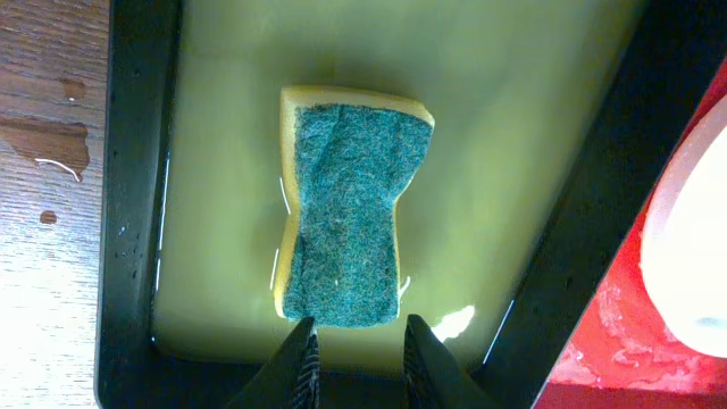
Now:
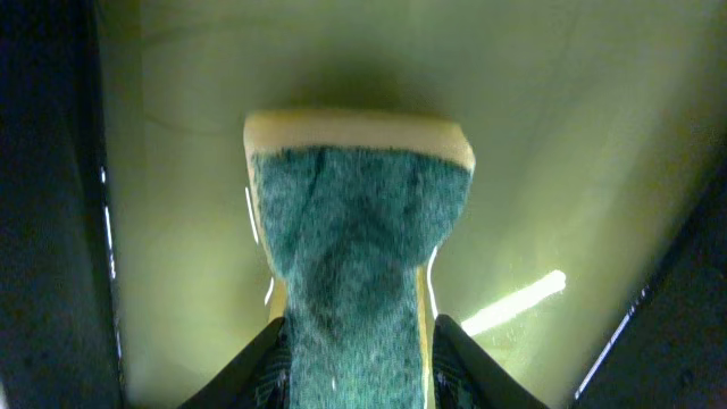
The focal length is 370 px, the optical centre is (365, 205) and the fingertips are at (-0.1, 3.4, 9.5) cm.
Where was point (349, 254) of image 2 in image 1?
[355, 177]
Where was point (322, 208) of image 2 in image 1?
[338, 145]
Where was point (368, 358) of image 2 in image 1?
[361, 262]
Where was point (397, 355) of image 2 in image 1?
[380, 264]
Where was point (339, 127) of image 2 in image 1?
[348, 99]
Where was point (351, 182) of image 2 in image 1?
[360, 126]
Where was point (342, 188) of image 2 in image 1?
[354, 130]
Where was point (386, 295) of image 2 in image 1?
[375, 217]
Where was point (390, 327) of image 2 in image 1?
[376, 243]
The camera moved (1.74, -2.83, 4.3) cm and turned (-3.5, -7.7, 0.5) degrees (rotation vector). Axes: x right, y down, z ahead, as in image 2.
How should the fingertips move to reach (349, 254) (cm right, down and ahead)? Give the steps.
Same point in image 1: (355, 177)
Lens distortion: small
With the camera's turn undone = (355, 177) rotated by (3.5, 7.7, -0.5) degrees = (405, 154)
Shift in y = 154 − 254 = -100 px
Pixels from centre = 154 − 205 = -51 px
Depth = (focal length × move down − pixels from centre × move ahead) / shift = (370 × (-2.83) − (-51) × 4.3) / (-100) = (-1047.1 − (-219.3)) / (-100) = -827.8 / (-100) = 8.3 cm
Right of the camera = (x − centre x) × depth / focal length = (349 − 365) × 8.3 / 370 = -0.4 cm
Down from the camera = (y − centre y) × depth / focal length = (254 − 205) × 8.3 / 370 = 1.1 cm
From the fingertips = (right, down, depth) − fingertips = (-0.4, 1.1, 8.3) − (-0.1, 3.4, 9.5) = (-0.3, -2.3, -1.2) cm
Between the fingers? no
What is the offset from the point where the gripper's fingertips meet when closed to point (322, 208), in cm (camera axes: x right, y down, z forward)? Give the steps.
Same point in image 1: (338, 145)
Lens distortion: small
With the camera's turn undone = (338, 145) rotated by (3.5, 7.7, -0.5) degrees = (387, 122)
Shift in y = 122 − 208 = -86 px
Pixels from centre = 122 − 205 = -83 px
Depth = (focal length × move down − pixels from centre × move ahead) / shift = (370 × (-2.83) − (-83) × 4.3) / (-86) = (-1047.1 − (-356.9)) / (-86) = -690.2 / (-86) = 8.0 cm
Right of the camera = (x − centre x) × depth / focal length = (322 − 365) × 8.0 / 370 = -0.9 cm
Down from the camera = (y − centre y) × depth / focal length = (208 − 205) × 8.0 / 370 = 0.1 cm
From the fingertips = (right, down, depth) − fingertips = (-0.9, 0.1, 8.0) − (-0.1, 3.4, 9.5) = (-0.8, -3.3, -1.5) cm
Between the fingers? no
